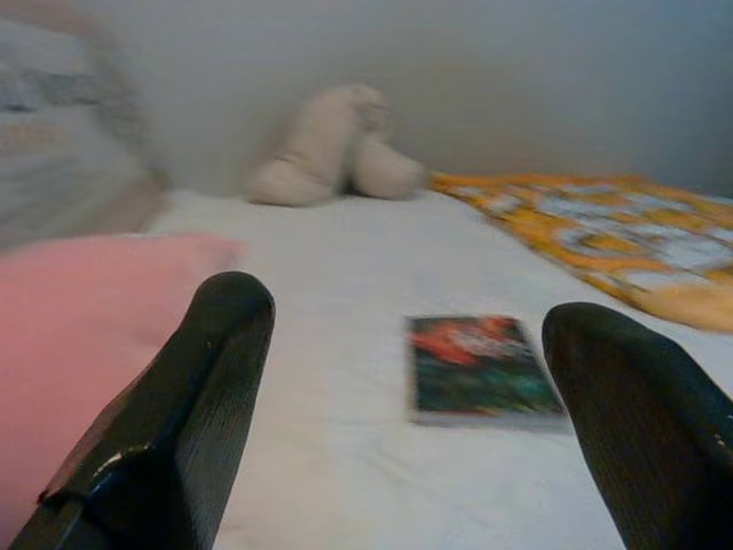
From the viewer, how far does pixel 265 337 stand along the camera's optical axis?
97 millimetres

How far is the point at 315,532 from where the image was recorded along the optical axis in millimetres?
287

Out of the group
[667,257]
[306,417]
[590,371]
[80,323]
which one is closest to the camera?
[590,371]

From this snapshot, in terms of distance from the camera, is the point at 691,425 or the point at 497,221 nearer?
the point at 691,425

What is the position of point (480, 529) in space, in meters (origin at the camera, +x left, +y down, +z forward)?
(-0.070, 0.161, 0.297)

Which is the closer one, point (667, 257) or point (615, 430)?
point (615, 430)

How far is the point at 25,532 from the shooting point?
2.05 inches

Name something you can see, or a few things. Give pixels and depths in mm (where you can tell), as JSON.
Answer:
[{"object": "beige plush toy", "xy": [333, 142]}, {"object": "book", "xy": [480, 367], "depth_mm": 458}]

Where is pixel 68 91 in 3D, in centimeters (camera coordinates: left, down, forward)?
(57.7, -35.3, 88.5)

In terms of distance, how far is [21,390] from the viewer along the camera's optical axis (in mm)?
239

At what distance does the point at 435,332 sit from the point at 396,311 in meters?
0.08

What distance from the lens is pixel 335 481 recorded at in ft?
1.07

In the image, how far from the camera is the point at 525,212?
1.01 m

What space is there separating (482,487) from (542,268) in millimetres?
484

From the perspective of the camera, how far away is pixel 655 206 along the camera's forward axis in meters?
1.13

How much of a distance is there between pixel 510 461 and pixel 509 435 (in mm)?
28

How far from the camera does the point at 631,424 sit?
73mm

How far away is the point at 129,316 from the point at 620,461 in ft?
1.06
